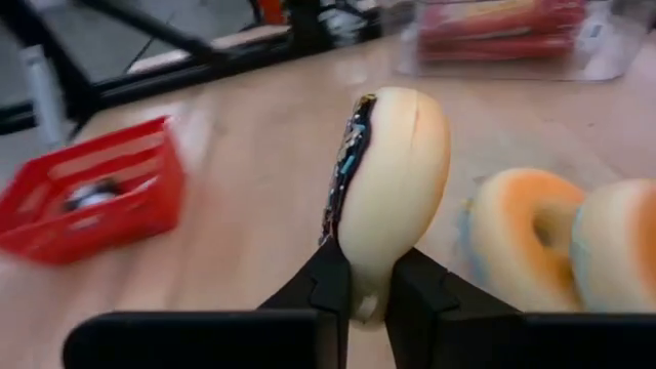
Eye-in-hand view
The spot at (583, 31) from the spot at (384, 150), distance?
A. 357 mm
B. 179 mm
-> A
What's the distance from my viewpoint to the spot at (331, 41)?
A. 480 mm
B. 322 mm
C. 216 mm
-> A
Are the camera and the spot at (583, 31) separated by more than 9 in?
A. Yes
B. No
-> A
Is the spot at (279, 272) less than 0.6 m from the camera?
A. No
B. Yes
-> B
